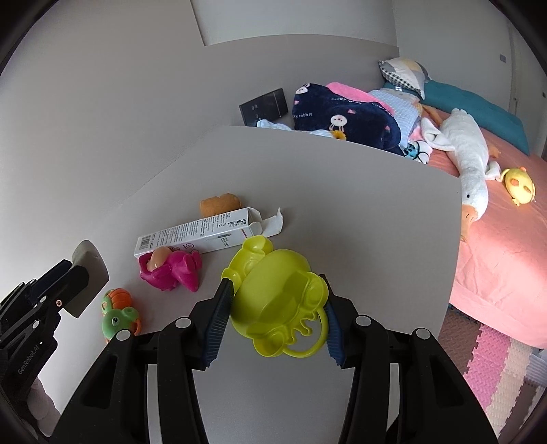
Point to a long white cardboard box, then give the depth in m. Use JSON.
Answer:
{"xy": [201, 235], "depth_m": 0.190}

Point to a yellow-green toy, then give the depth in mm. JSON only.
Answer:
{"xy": [278, 300], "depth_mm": 92}

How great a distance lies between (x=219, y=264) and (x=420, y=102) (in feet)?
5.594

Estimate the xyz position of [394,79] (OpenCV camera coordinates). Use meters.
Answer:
(0.901, -1.120, 1.060)

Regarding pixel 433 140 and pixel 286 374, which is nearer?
pixel 286 374

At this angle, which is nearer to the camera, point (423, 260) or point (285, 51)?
point (423, 260)

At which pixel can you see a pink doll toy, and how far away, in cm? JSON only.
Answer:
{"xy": [171, 269], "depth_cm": 16.8}

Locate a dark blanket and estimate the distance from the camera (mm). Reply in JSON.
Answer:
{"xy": [342, 116], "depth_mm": 434}

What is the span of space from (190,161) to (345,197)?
299 mm

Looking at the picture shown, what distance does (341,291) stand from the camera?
0.156 meters

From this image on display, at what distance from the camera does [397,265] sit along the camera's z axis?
157 millimetres

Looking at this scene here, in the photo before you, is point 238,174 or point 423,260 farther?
point 238,174

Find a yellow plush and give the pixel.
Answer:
[519,181]

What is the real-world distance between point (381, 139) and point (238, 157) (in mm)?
320

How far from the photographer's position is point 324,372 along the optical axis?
118 mm

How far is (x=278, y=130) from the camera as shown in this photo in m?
0.371

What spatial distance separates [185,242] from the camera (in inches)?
7.51

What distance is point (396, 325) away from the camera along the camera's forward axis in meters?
0.126

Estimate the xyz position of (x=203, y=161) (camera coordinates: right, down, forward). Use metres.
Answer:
(-0.127, -0.124, 0.352)

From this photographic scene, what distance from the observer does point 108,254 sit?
247 millimetres

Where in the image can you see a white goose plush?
(468, 150)

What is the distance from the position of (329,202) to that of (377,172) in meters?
0.084

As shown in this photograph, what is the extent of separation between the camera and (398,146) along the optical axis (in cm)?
45.3
